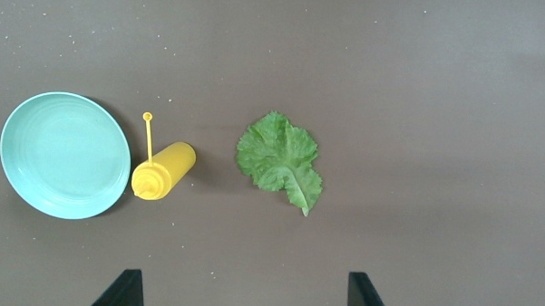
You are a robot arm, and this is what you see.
| the yellow squeeze bottle at (x=157, y=174) along-axis distance ahead of gripper (inches) | 10 |
| sideways offset of the yellow squeeze bottle at (x=157, y=174) from fingertips (inches) | left: 5 |
| TCP to the lettuce at (x=276, y=151) along tool axis (inches) | 15 |
